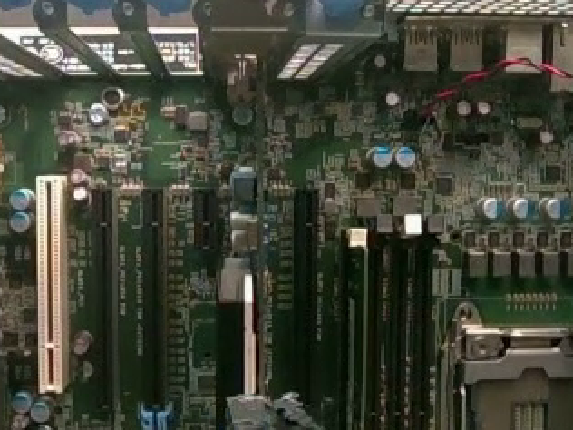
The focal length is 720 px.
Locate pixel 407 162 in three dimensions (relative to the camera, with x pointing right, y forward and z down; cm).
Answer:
(4.8, 28.9, -2.1)

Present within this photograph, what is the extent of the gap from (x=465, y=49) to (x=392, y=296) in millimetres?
102

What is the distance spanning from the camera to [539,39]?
10.64 inches

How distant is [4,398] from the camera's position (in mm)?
281

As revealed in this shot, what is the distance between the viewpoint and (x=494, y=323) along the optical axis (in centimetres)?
30.6

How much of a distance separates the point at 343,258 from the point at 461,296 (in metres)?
0.052

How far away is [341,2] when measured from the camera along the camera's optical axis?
17.4 centimetres

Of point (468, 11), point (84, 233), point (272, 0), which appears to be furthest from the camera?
point (84, 233)

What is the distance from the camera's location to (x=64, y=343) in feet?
0.912

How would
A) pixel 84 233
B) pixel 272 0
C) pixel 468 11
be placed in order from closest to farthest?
1. pixel 272 0
2. pixel 468 11
3. pixel 84 233

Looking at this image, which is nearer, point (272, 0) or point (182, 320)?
point (272, 0)

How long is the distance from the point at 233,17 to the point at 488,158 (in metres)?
0.159

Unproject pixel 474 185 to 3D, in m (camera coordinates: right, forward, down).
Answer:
(0.077, 0.301, -0.012)

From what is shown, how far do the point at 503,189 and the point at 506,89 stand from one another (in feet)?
0.134

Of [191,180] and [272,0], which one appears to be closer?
[272,0]

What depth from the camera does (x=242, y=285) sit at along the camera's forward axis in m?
0.223

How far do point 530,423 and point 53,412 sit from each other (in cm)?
19.9

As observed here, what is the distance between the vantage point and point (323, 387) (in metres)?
0.298

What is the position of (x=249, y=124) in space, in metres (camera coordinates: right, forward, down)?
(-0.015, 0.292, -0.037)

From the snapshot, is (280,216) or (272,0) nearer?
(272,0)

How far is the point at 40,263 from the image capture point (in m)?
0.272

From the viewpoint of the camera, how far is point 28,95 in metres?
0.281

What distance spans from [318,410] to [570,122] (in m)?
0.158
